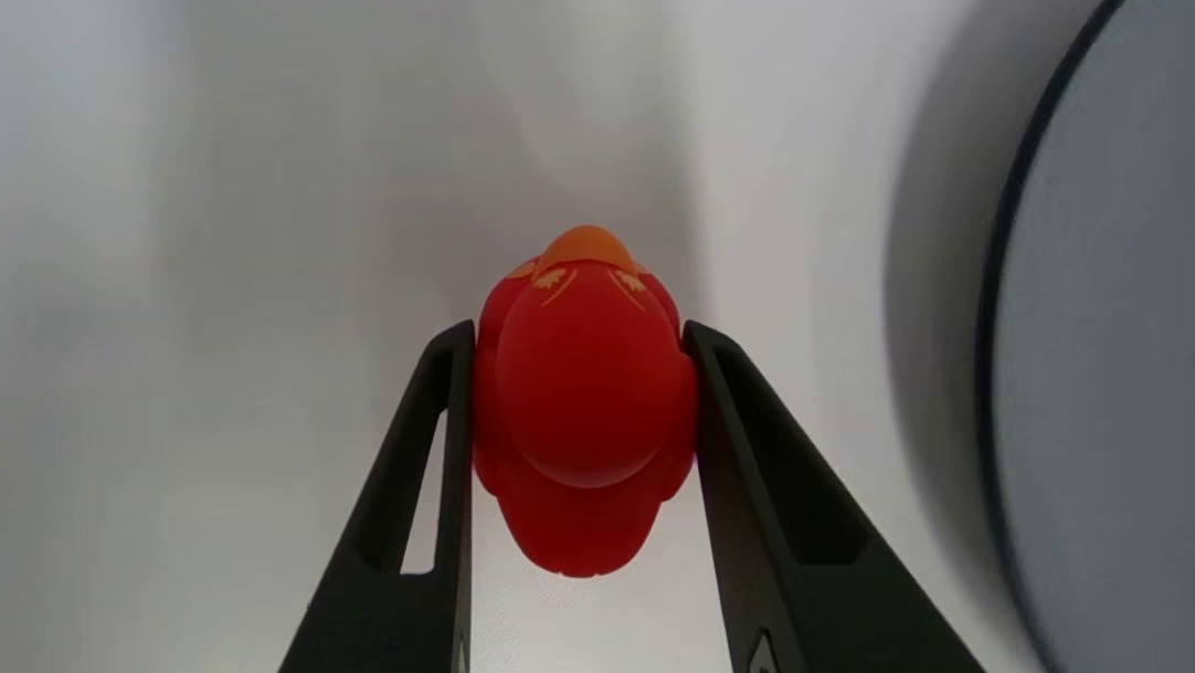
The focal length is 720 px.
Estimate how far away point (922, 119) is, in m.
0.163
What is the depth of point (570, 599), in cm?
15.4
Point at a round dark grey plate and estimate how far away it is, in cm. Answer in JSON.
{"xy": [1102, 329], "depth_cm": 15.9}
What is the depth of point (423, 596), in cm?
7.1
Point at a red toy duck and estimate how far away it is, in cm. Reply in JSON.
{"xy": [582, 371], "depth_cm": 9.6}
